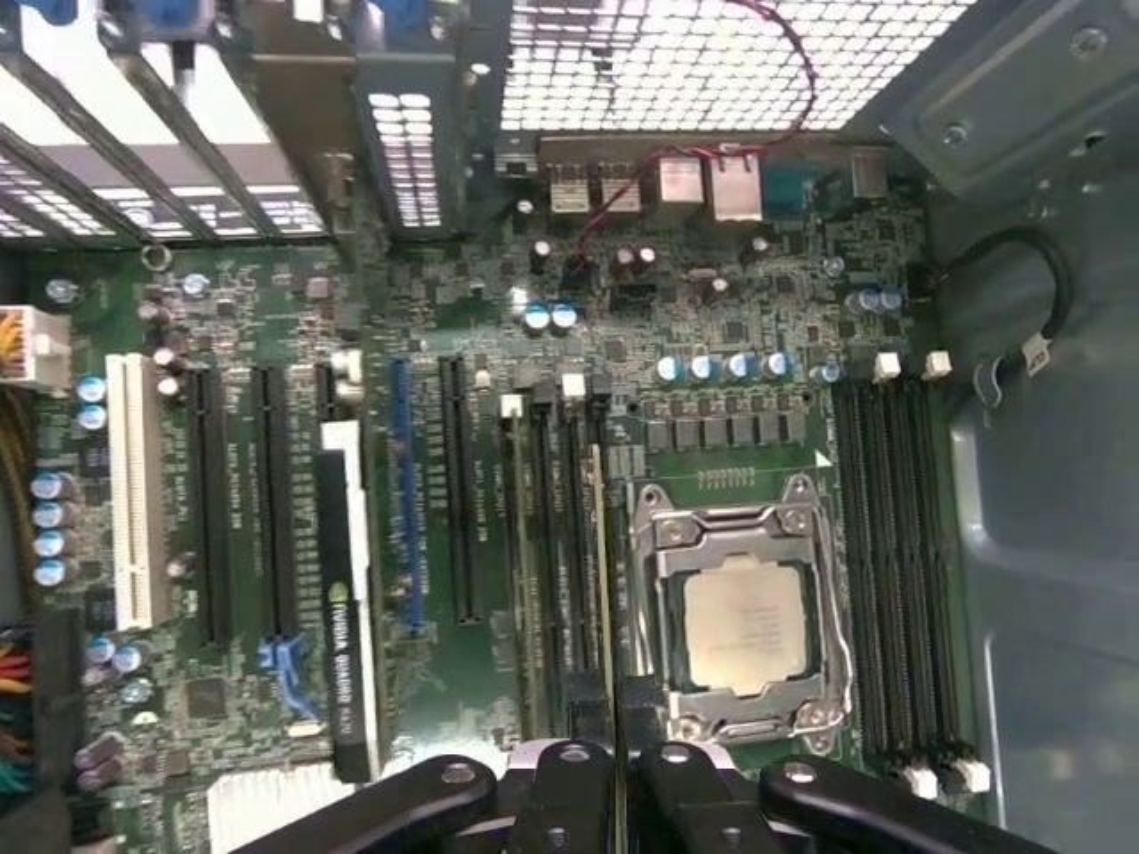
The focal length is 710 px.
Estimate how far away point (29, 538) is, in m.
0.219
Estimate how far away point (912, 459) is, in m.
0.266
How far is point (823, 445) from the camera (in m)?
0.262
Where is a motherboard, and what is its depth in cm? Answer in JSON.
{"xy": [397, 506], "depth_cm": 20.9}
